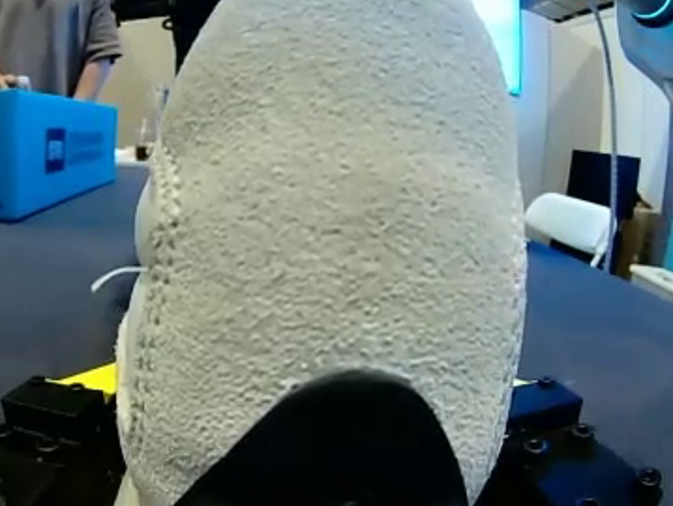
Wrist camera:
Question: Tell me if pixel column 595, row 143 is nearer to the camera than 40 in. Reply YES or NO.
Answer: NO

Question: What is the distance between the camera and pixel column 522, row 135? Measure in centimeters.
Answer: Roughly 225.1 cm from the viewpoint.

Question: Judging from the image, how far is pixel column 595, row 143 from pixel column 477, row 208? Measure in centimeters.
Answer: 312.1 cm

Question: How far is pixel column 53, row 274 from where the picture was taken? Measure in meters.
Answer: 0.224 m, roughly.

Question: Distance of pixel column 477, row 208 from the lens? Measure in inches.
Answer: It's roughly 2.3 in from the lens.

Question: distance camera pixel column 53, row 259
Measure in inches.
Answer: Looks like 9.7 in.

